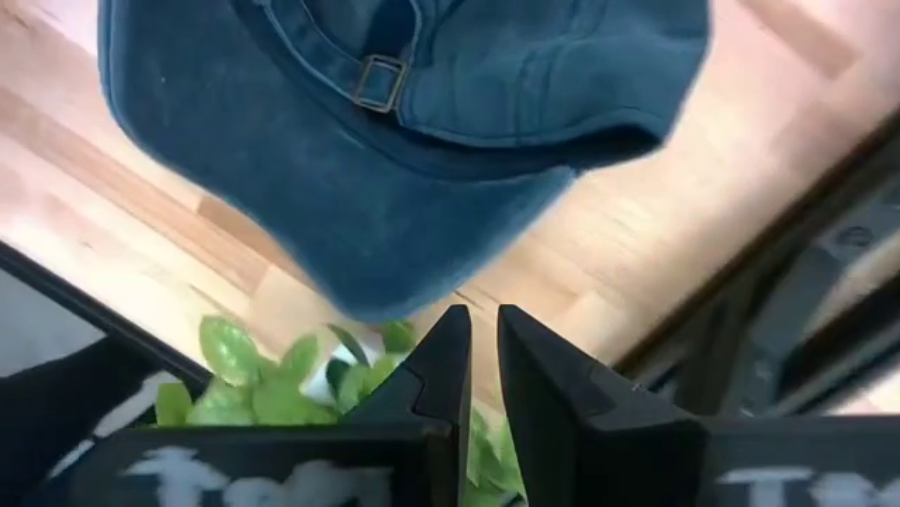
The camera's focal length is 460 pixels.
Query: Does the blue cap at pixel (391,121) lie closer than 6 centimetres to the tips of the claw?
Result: no
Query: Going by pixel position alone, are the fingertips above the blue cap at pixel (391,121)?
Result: no
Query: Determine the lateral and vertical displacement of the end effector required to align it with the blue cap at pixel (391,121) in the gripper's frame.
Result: left 3.3 centimetres and up 4.1 centimetres
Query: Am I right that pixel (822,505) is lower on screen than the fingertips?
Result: yes
